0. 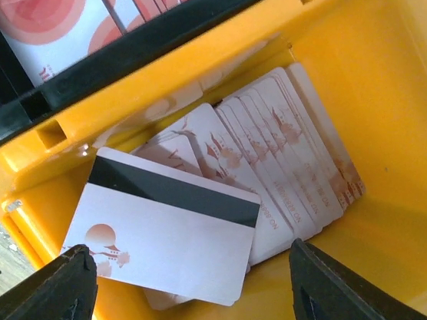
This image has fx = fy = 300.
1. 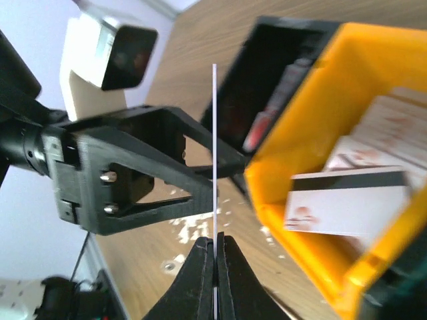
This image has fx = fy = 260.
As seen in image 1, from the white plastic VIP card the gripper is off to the left.
